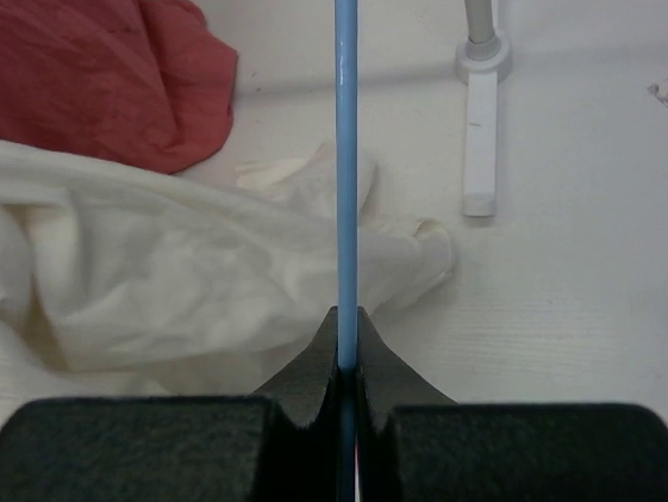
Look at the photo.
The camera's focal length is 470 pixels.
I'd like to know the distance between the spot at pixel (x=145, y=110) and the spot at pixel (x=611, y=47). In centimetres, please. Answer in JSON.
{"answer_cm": 50.5}
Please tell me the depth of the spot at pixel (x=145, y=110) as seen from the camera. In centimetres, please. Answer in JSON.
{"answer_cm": 53.3}
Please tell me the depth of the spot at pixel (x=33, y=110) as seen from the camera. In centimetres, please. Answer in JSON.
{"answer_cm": 46.9}
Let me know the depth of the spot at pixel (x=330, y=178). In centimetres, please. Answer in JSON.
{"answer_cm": 47.3}
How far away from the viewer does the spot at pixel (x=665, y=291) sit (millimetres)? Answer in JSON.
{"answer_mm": 377}
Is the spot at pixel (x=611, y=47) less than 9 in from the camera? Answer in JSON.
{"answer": false}
